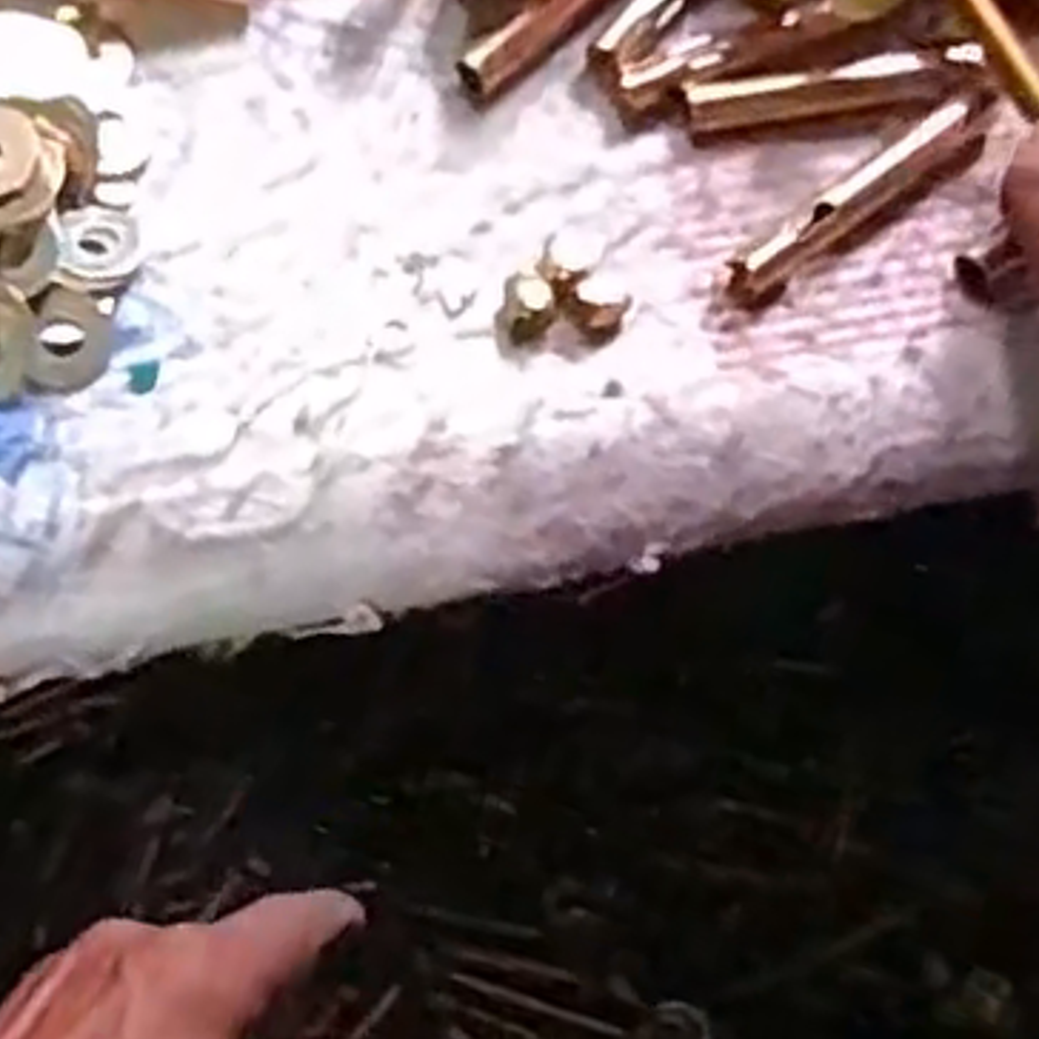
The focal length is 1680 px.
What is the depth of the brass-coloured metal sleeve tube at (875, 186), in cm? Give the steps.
Edge pixels: (726, 297), (995, 100)
Actual size ≈ 8.4 cm
Size in pixels = √((995 - 726)² + (297 - 100)²) = 333 px
Distance = focal length · actual size / size in pixels = 1680 · 8.4 / 333 = 42.4 cm
